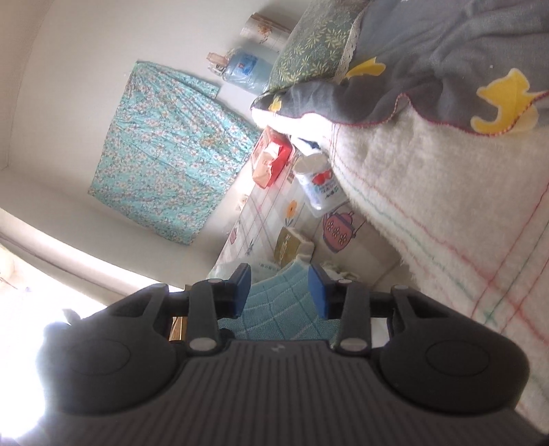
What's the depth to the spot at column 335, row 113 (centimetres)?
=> 22.5cm
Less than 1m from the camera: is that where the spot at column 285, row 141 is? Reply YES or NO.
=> YES
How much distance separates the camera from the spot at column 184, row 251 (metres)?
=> 2.231m
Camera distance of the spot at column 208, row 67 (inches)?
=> 66.6in
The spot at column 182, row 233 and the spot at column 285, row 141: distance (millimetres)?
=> 1929mm
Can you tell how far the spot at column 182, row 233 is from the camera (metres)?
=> 2.202m
